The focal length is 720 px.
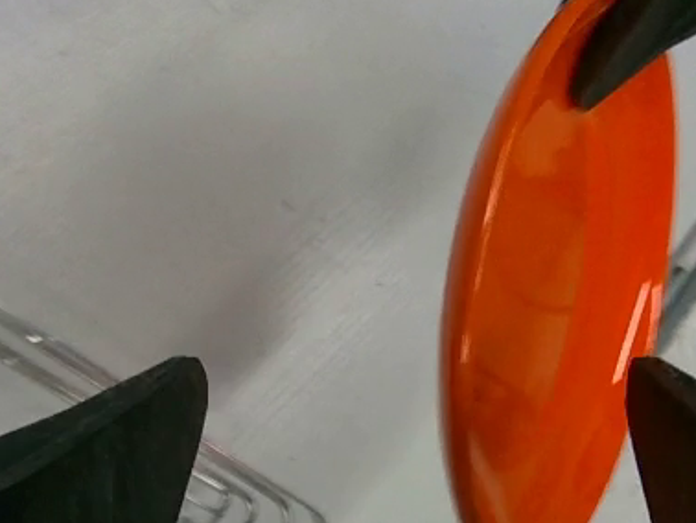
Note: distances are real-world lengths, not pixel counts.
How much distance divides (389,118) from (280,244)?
9.5cm

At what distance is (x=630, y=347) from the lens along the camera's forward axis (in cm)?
21.4

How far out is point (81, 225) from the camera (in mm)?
336

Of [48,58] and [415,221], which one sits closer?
[48,58]

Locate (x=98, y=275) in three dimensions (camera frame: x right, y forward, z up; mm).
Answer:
(-110, 337, -7)

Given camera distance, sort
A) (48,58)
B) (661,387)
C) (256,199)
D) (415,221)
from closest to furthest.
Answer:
(661,387)
(48,58)
(256,199)
(415,221)

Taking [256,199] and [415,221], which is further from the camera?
[415,221]

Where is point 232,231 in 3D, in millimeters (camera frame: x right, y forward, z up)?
(-55, 363, 14)

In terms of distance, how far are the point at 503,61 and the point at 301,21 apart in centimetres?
13.0

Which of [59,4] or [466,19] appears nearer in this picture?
[59,4]

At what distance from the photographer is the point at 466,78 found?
0.424m

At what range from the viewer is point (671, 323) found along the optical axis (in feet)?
1.600

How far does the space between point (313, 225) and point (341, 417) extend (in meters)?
0.102

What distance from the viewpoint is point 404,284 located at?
40.0 cm

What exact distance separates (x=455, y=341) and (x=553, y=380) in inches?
2.80

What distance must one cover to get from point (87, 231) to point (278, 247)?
0.290 ft

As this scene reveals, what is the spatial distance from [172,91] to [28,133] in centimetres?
6.5

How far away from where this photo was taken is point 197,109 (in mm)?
360

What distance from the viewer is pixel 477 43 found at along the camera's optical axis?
0.430 metres

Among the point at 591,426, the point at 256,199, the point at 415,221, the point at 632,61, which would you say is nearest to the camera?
the point at 632,61

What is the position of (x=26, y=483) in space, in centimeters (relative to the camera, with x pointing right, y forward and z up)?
(-3.9, 9.2, -2.7)

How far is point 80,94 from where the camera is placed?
13.35 inches

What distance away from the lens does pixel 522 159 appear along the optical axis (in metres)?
0.168
